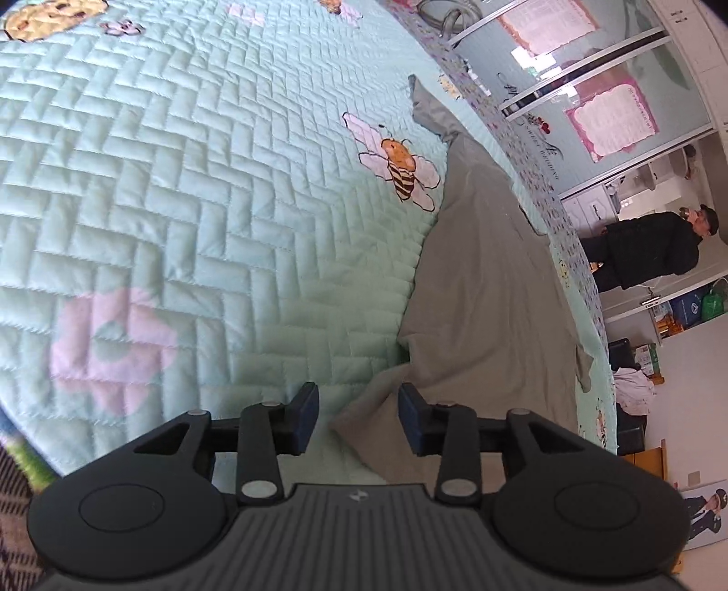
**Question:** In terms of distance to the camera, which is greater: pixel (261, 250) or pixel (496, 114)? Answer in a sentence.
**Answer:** In terms of distance to the camera, between pixel (261, 250) and pixel (496, 114) the larger belongs to pixel (496, 114).

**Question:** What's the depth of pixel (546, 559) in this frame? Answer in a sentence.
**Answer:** The depth of pixel (546, 559) is 35 millimetres.

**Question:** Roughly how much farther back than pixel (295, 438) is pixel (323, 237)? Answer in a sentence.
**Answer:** The front-to-back separation from pixel (295, 438) back to pixel (323, 237) is 114 millimetres.

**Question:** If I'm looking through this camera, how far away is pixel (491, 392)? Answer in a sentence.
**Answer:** The camera is separated from pixel (491, 392) by 284 millimetres.

